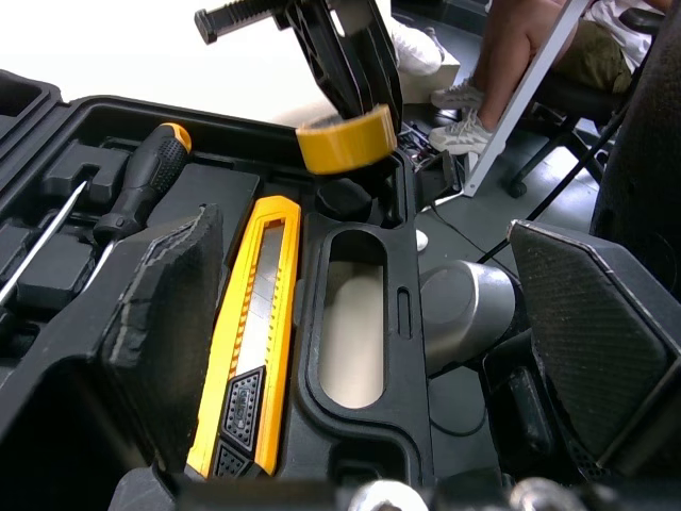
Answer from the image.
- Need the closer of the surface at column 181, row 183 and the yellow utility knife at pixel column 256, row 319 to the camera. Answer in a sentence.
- Weighing the surface at column 181, row 183 against the yellow utility knife at pixel column 256, row 319 for camera distance, the nearer is the yellow utility knife at pixel column 256, row 319.
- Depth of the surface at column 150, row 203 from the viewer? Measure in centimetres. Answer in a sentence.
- In this image, the depth of the surface at column 150, row 203 is roughly 19.7 cm.
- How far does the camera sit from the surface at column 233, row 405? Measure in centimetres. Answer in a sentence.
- From the lens, the surface at column 233, row 405 is about 14.1 cm away.
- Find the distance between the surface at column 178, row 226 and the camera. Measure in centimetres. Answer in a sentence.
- Looking through the camera, the surface at column 178, row 226 is about 8.2 cm away.
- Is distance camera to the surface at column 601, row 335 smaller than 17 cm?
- Yes
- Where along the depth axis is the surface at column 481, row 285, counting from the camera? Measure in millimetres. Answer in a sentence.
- Along the camera's viewing axis, the surface at column 481, row 285 is 349 mm out.
